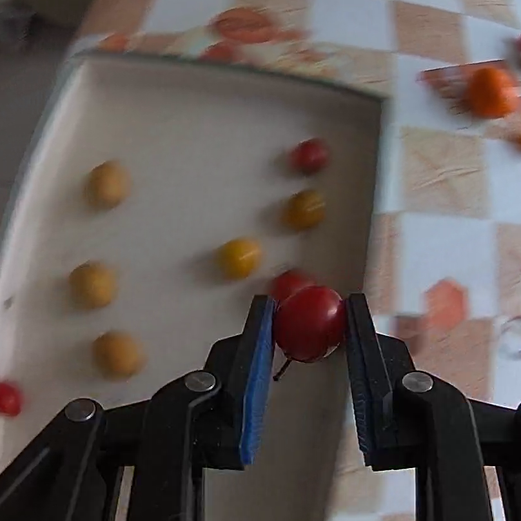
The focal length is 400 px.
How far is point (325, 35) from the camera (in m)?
0.28
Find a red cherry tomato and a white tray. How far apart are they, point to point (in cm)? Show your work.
Red cherry tomato: at (311, 317), depth ≈ 11.0 cm
White tray: at (204, 137), depth ≈ 24.4 cm
Offset across the image ≈ 10.0 cm
Depth offset = 24.4 - 11.0 = 13.4 cm
Total distance = √(offset across the image² + depth offset²) = √(10.0² + 13.4²) = 16.7 cm
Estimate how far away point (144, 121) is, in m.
0.24
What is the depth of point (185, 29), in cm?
27.6
